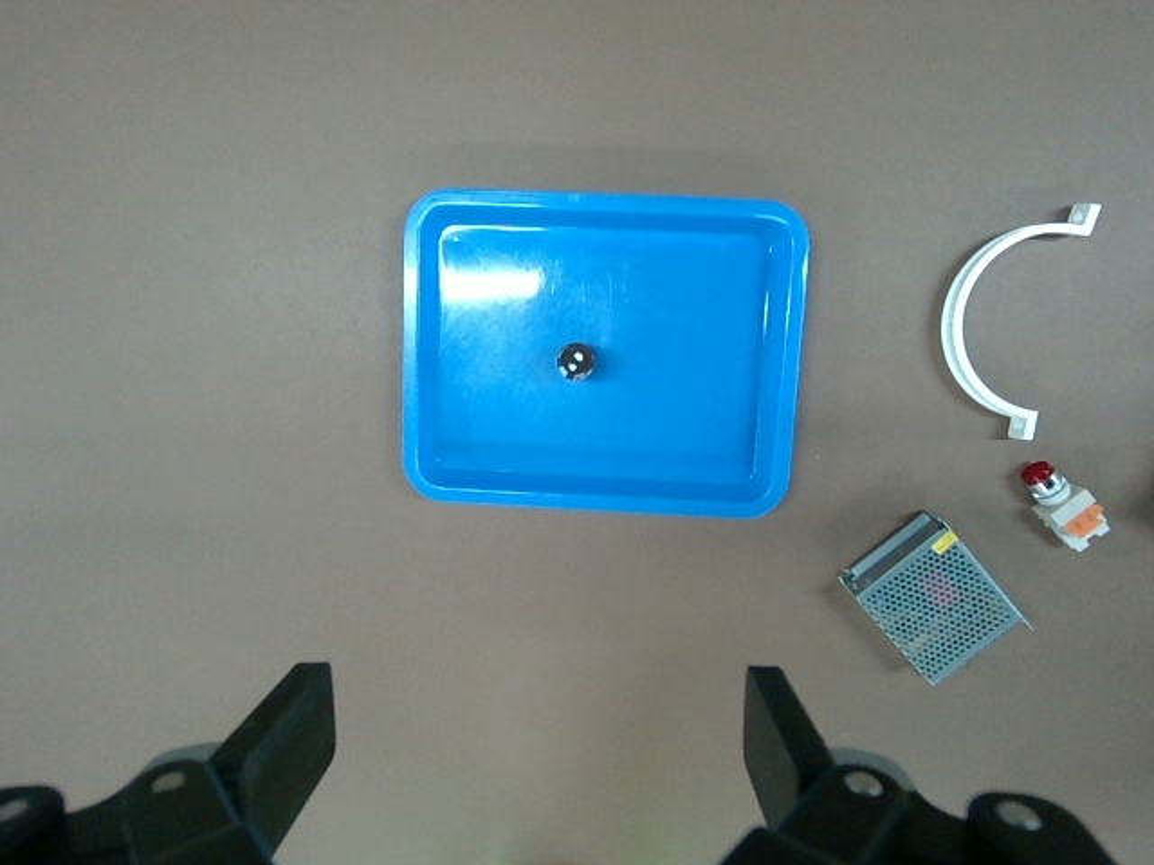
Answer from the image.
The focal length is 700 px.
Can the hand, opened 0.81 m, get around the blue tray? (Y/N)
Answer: Y
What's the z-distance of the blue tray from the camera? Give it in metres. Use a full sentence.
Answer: In this image, the depth of the blue tray is roughly 0.607 m.
